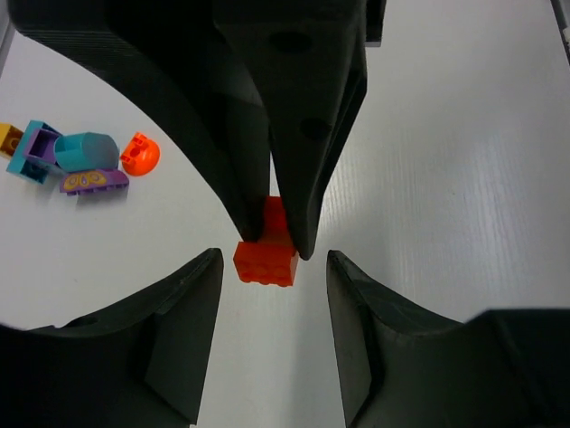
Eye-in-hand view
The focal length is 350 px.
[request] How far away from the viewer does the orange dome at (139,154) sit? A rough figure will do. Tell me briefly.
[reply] Maybe 0.39 m.
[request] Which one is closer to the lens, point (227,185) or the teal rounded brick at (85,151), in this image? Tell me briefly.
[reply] Point (227,185), by the look of it.
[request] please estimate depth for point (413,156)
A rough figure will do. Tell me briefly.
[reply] About 0.34 m from the camera.
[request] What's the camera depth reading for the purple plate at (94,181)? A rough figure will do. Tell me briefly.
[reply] That's 0.37 m.
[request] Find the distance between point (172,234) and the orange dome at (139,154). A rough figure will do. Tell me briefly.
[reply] They're about 0.10 m apart.
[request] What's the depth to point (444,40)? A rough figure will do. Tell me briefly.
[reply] Around 0.38 m.
